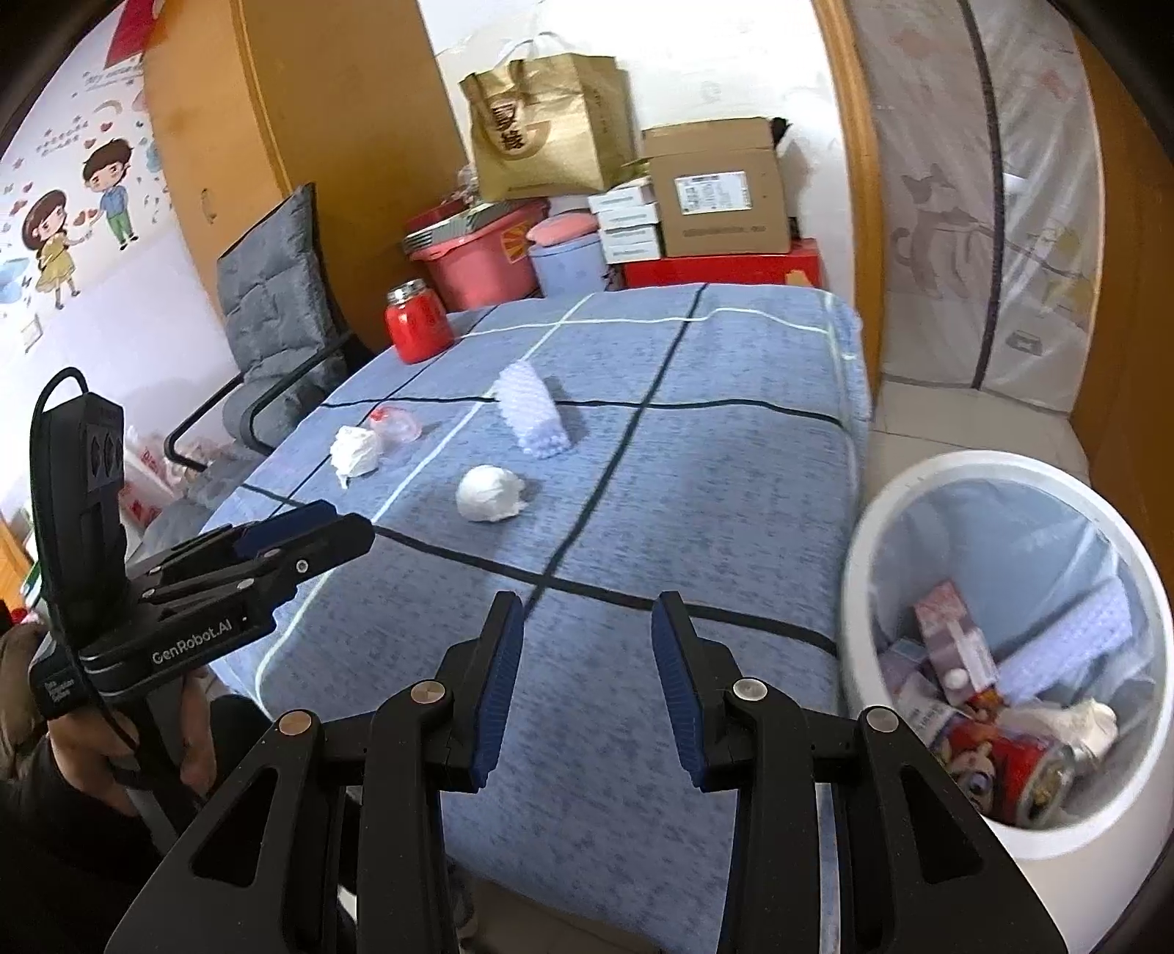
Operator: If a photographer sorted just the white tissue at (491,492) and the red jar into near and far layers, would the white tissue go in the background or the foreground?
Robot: the foreground
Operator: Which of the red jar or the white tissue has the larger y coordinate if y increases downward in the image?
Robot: the white tissue
